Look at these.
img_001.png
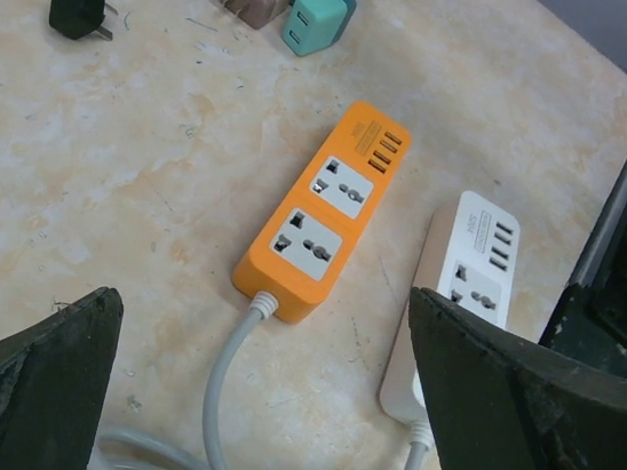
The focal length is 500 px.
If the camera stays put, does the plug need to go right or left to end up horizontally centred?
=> right
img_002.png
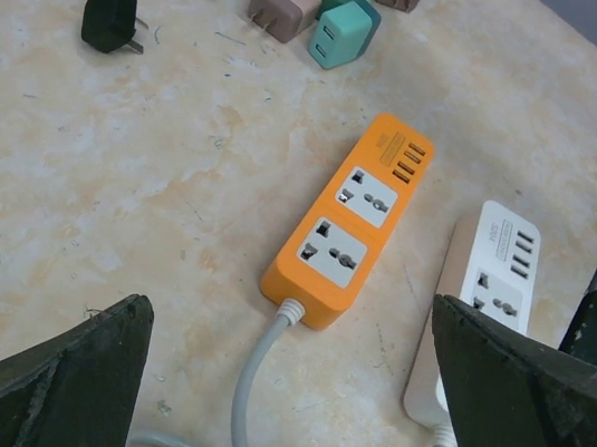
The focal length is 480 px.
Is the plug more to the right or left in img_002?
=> left
